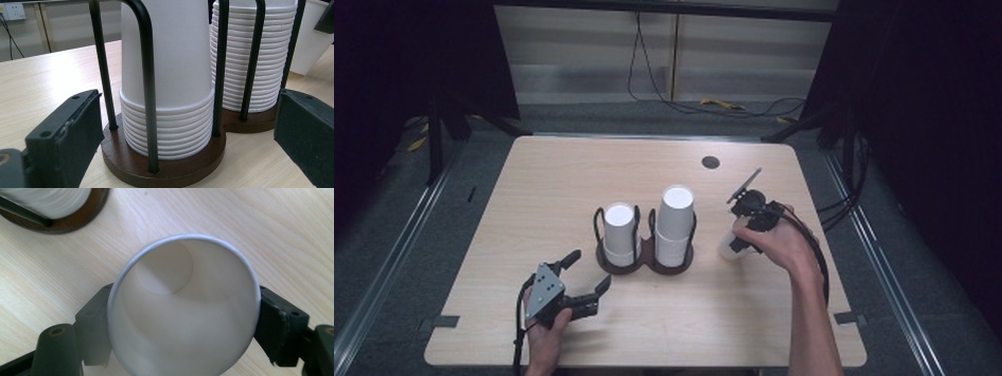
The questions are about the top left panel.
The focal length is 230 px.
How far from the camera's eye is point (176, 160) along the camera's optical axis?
0.171 meters

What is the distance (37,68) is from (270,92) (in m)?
0.366

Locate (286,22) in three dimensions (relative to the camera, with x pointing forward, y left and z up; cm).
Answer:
(19.3, -10.2, 6.1)

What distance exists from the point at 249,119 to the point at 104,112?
154mm

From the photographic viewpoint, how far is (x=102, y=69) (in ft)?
0.584

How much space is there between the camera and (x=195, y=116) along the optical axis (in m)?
0.164

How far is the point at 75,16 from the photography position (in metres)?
1.516

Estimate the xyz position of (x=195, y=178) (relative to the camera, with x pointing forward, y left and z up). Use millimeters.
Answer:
(164, -20, -59)

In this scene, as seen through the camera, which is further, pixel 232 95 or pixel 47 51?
pixel 47 51

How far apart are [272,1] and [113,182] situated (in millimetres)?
188

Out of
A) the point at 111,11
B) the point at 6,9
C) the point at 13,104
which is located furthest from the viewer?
the point at 111,11

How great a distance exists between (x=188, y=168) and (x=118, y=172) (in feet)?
0.167

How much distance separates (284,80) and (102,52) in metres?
0.183

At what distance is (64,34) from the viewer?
1514 millimetres

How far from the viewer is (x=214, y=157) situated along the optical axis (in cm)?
17.4

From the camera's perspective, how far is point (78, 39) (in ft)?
5.178

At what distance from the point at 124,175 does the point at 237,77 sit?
130 mm

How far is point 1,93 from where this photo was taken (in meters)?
0.303

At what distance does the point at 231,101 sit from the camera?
0.227m

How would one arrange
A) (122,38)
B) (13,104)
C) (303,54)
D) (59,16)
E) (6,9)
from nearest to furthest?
(122,38) < (13,104) < (303,54) < (6,9) < (59,16)

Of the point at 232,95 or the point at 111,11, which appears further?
the point at 111,11

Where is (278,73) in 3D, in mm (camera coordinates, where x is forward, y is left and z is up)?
(215, -104, 19)

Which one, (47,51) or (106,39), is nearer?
(47,51)
